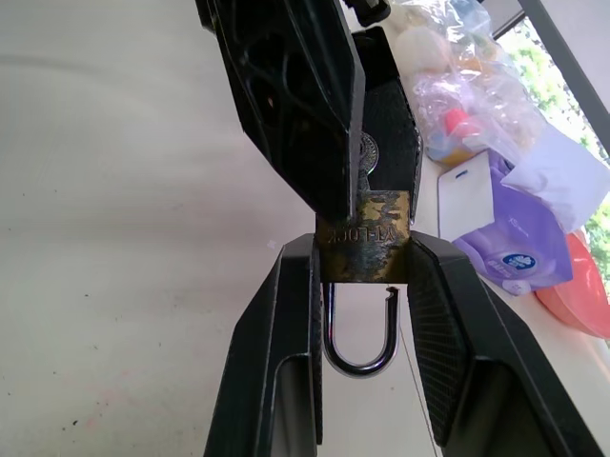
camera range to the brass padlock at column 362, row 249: 9.3 cm
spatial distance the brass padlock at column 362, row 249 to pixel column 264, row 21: 5.4 cm
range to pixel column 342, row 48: 7.1 cm
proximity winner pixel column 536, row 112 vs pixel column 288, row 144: pixel column 288, row 144
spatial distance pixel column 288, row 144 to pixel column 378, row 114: 4.5 cm
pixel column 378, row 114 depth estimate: 11.7 cm
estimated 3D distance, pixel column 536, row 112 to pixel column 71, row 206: 48.9 cm
